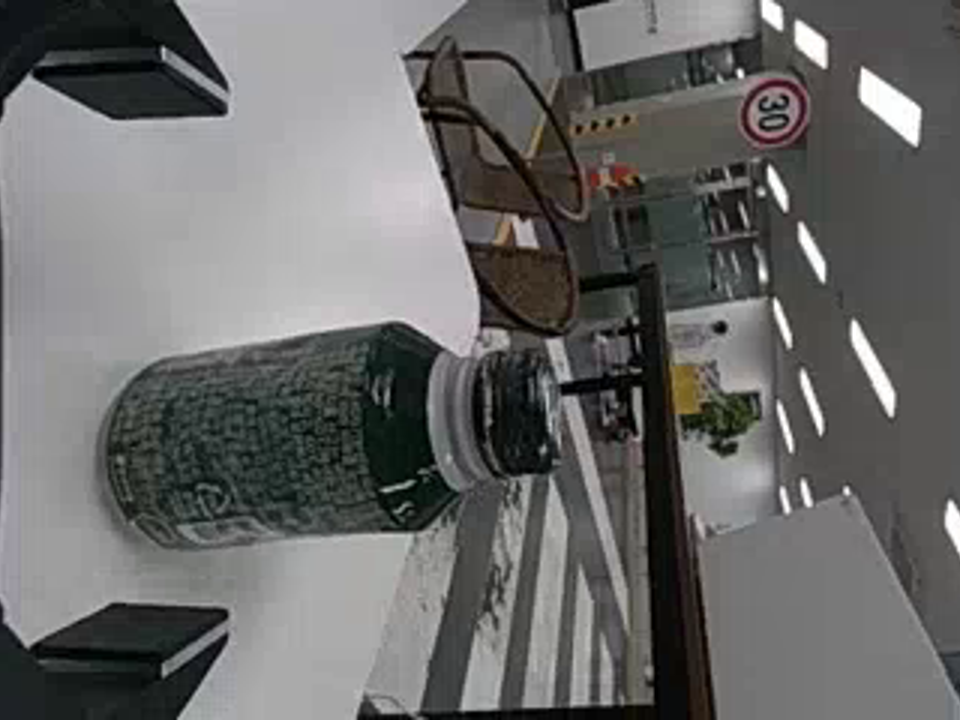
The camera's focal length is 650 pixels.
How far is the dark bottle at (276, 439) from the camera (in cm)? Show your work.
Real span ≈ 13.4 cm
Opposite edges: (106, 456), (559, 411)
Span in pixels = √((559 − 106)² + (456 − 411)²) = 455 px
Distance = focal length × real span / span in pixels = 650 × 13.4 / 455 = 19.1 cm
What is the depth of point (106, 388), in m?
0.195
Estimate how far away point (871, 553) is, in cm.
85.4
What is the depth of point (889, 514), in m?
5.761
